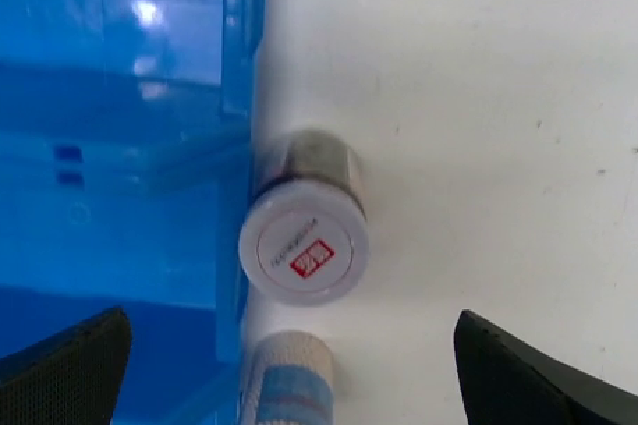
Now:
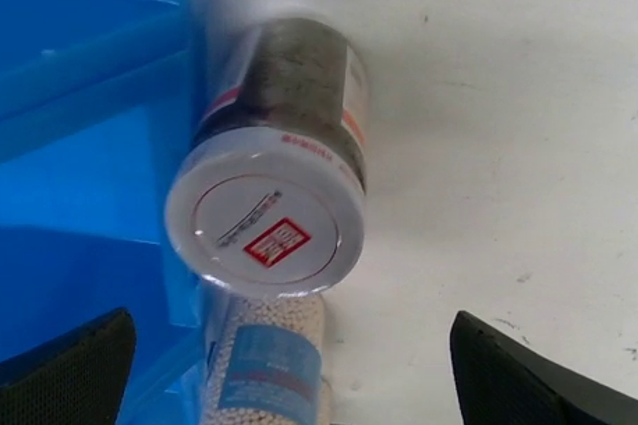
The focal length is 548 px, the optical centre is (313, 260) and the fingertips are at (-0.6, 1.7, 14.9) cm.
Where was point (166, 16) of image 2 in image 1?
[242, 122]
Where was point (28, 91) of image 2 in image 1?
[170, 157]
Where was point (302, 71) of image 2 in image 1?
[322, 155]
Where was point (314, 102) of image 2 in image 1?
[331, 171]
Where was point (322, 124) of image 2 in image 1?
[338, 182]
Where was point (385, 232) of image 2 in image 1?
[378, 290]
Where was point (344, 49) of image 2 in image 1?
[346, 148]
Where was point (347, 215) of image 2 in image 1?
[357, 235]
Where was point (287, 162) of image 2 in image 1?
[320, 199]
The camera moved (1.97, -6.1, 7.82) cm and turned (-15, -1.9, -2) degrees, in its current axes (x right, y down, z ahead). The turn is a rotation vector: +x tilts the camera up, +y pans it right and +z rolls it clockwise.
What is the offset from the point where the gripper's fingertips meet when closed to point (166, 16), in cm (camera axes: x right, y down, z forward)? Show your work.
Same point in image 1: (242, 122)
Lens distortion: small
Without the rotation = (242, 122) rotated by (15, 1.9, 2) degrees = (262, -47)
Shift in x = 262 - 166 = 96 px
Pixels from centre = 262 - 313 = -51 px
Depth = (focal length * move right - pixels from centre * move ahead) / shift = (548 * 1.97 - (-51) * 7.82) / 96 = (1079.56 - (-398.82)) / 96 = 1478.38 / 96 = 15.4 cm
Right of the camera = (x - centre x) * depth / focal length = (166 - 313) * 15.4 / 548 = -4.1 cm
Down from the camera = (y - centre y) * depth / focal length = (16 - 260) * 15.4 / 548 = -6.9 cm
From the fingertips = (right, down, depth) - fingertips = (-4.1, -6.9, 15.4) - (-0.6, 1.7, 14.9) = (-3.5, -8.6, 0.5) cm
Would closing now pinch that exact spot? no
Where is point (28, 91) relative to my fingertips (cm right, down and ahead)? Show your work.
Same point in image 1: (170, 157)
Lens distortion: small
Without the rotation = (170, 157) rotated by (15, 1.9, 2) degrees = (184, -7)
Shift in x = 184 - 28 = 156 px
Pixels from centre = 184 - 313 = -129 px
Depth = (focal length * move right - pixels from centre * move ahead) / shift = (548 * 1.97 - (-129) * 7.82) / 156 = (1079.56 - (-1008.78)) / 156 = 2088.34 / 156 = 13.4 cm
Right of the camera = (x - centre x) * depth / focal length = (28 - 313) * 13.4 / 548 = -7.0 cm
Down from the camera = (y - centre y) * depth / focal length = (91 - 260) * 13.4 / 548 = -4.1 cm
From the fingertips = (right, down, depth) - fingertips = (-7.0, -4.1, 13.4) - (-0.6, 1.7, 14.9) = (-6.4, -5.8, -1.5) cm
Would closing now pinch that exact spot? no
